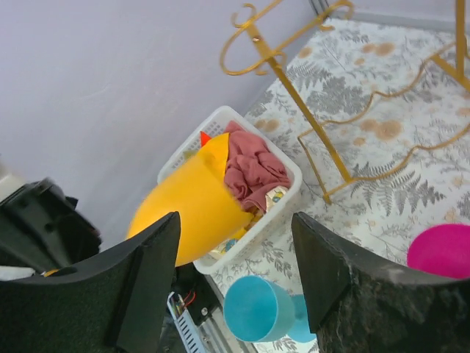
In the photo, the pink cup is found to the right of the gripper.
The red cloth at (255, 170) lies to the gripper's right.
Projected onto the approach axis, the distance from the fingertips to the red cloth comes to 0.284 meters.
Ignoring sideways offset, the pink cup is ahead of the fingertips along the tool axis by 0.066 meters.
